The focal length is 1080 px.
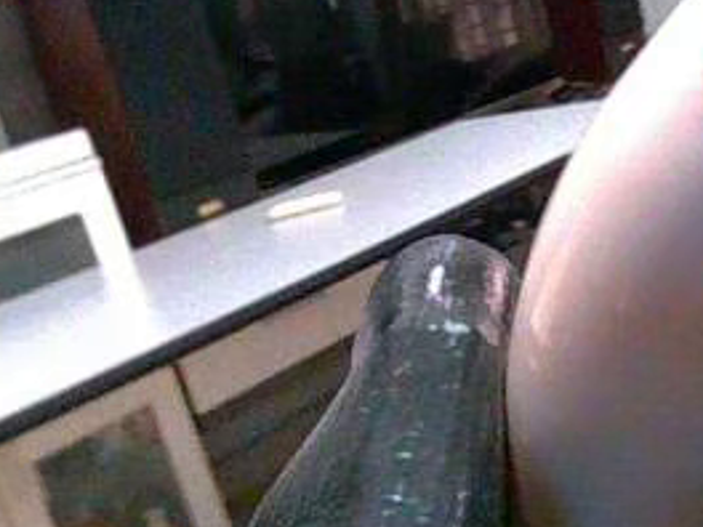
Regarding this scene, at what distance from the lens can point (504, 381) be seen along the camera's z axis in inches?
2.88

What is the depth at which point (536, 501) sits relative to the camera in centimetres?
6.9

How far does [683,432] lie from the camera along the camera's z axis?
0.205 feet

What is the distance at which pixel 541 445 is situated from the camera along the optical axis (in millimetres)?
68

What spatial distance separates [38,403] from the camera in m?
1.06

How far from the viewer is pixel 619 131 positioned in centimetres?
6.3

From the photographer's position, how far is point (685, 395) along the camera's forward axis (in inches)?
2.41
